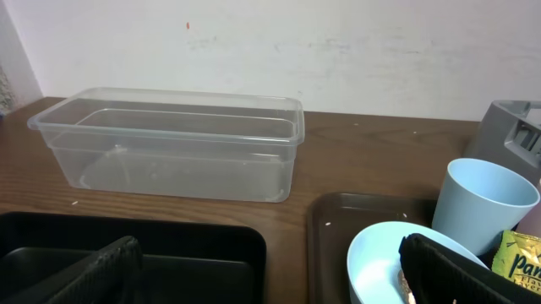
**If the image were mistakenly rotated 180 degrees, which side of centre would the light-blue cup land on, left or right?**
Left

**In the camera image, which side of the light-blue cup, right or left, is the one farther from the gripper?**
Right

